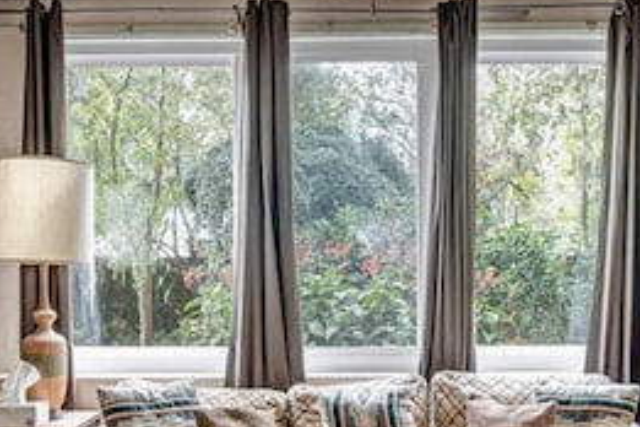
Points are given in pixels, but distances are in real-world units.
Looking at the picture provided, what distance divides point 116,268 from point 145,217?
11.6 inches

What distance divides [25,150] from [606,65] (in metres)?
2.78

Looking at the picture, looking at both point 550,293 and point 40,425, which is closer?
point 40,425

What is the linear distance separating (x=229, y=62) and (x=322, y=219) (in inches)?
35.2

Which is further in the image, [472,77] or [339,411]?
[472,77]

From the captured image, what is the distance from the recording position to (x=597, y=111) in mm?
4246

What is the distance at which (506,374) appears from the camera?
155 inches

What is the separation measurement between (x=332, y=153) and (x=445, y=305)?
0.94m

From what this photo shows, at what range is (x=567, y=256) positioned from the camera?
4.20 meters

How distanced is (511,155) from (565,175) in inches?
11.1

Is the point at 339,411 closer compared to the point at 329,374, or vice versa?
the point at 339,411

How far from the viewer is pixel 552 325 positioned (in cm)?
420

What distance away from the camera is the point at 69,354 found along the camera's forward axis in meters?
4.04

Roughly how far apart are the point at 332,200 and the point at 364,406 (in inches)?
46.6

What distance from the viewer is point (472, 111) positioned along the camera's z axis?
4079 millimetres

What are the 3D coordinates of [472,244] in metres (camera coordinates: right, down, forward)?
(0.71, 0.15, 4.01)

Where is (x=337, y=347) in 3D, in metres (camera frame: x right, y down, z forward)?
(0.09, 0.66, 4.22)

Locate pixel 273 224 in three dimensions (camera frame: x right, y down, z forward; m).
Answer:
(-0.21, 0.06, 4.05)

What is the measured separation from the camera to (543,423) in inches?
131

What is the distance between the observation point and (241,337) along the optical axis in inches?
158

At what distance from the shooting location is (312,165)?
430 centimetres
